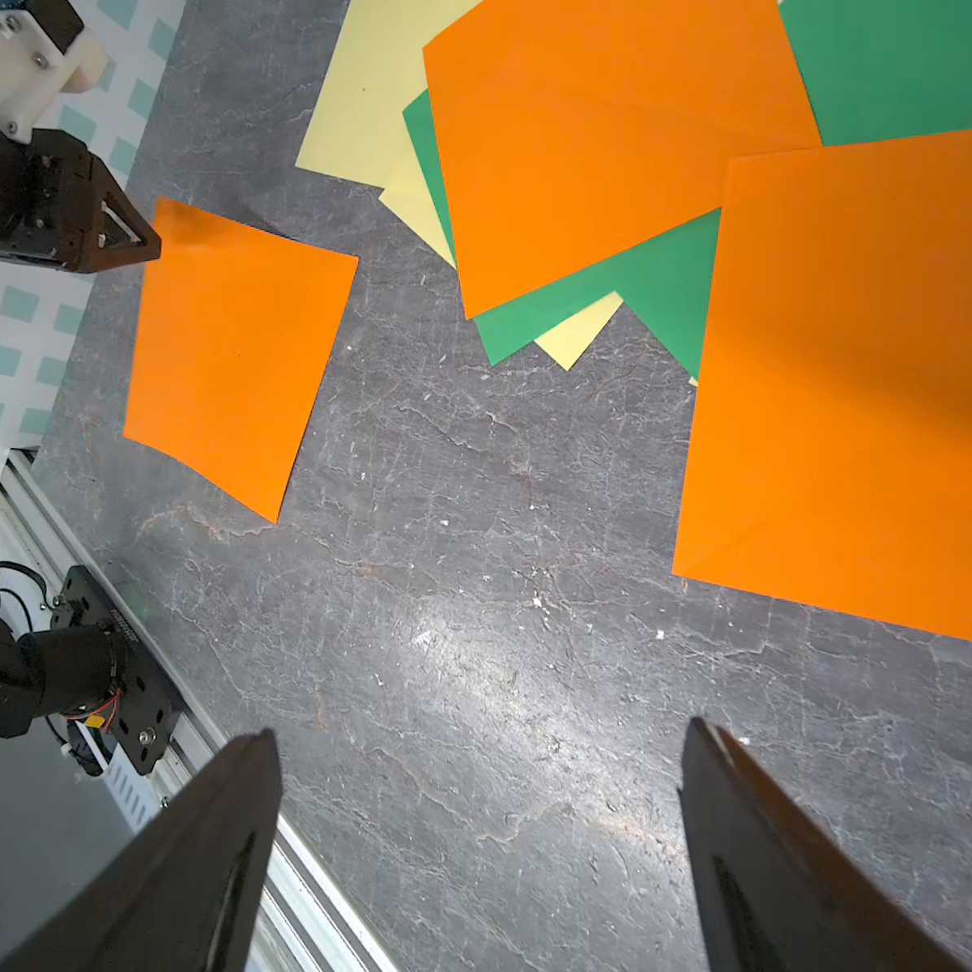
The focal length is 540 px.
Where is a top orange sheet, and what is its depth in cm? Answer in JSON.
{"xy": [597, 103], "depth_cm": 30.7}
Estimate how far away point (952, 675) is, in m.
0.21
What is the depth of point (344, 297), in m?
0.39
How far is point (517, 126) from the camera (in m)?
0.33
